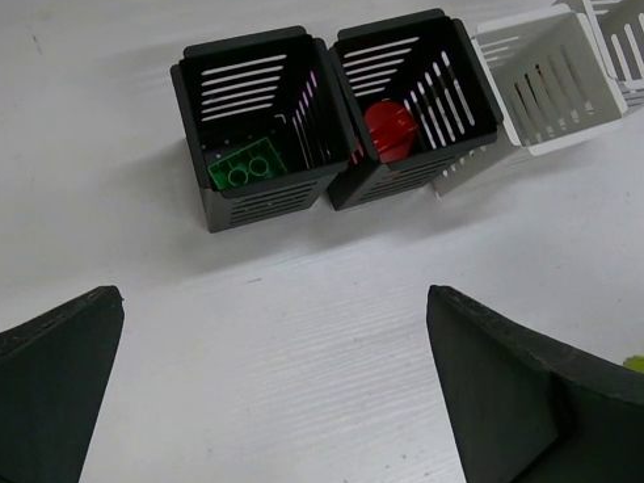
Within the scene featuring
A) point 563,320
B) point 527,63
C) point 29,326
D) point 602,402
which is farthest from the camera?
point 563,320

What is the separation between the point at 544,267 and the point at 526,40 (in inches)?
6.67

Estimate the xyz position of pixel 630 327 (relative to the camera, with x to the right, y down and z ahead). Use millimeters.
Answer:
(241, 67, 414)

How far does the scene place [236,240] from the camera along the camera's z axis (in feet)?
1.18

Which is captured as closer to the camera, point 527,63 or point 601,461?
point 601,461

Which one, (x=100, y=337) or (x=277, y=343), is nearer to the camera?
(x=100, y=337)

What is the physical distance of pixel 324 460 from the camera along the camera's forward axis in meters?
0.34

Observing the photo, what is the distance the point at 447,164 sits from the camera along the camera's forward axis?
13.45 inches

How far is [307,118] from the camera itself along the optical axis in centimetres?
33.1

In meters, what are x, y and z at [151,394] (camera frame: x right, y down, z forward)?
(-0.111, 0.099, 0.327)

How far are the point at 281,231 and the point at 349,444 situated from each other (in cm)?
15.3

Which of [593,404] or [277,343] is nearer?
[593,404]

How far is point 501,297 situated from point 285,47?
0.24 m

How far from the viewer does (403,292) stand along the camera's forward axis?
0.38 metres

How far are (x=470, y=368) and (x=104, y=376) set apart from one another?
0.09 m

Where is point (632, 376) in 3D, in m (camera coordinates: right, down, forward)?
(0.050, 0.022, 0.085)

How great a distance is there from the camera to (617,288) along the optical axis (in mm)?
419

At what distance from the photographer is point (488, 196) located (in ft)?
1.34

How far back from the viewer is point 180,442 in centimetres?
32.5

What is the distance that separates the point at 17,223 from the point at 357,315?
0.24 meters

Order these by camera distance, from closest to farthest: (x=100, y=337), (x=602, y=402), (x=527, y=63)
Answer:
(x=602, y=402) → (x=100, y=337) → (x=527, y=63)

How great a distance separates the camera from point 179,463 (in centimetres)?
32.3

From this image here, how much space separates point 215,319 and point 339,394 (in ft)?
0.32
